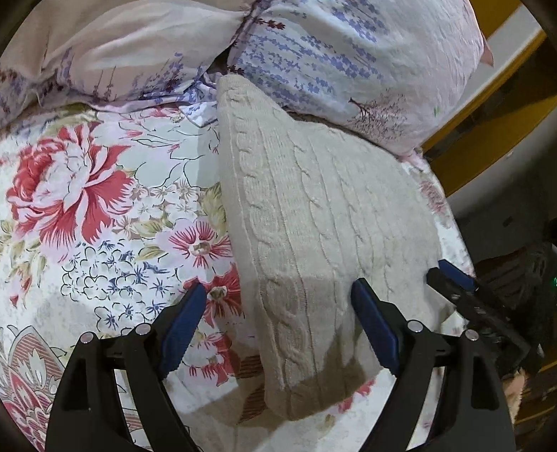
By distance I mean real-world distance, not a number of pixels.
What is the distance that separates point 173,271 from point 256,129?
0.329ft

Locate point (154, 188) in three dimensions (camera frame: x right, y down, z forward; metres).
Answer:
(-0.083, -0.025, 0.128)

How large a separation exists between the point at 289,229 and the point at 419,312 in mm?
145

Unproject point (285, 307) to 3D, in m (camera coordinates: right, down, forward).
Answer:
(0.003, 0.036, 0.091)

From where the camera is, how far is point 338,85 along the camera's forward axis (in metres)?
0.218

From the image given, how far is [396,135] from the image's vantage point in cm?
30.2

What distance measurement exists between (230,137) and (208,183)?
0.140 ft

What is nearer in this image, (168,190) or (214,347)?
(214,347)

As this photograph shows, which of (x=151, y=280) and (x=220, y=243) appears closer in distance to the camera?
(x=151, y=280)

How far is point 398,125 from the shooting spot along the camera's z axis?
0.283 m

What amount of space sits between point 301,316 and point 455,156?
1.709 m

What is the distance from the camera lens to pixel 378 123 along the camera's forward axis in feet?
0.924

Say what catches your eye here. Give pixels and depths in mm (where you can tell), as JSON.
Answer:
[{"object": "flowered bedspread", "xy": [102, 214], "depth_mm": 106}, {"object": "cream cable-knit sweater", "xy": [323, 221]}, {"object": "lavender-print pillow", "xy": [351, 54], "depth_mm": 183}]

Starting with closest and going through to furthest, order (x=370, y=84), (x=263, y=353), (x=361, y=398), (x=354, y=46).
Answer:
(x=263, y=353)
(x=361, y=398)
(x=354, y=46)
(x=370, y=84)

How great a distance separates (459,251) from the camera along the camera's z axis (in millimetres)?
367

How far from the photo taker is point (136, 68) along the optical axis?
11.5cm

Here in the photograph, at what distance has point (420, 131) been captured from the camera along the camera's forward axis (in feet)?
0.978

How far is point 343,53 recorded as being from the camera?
18.1 cm
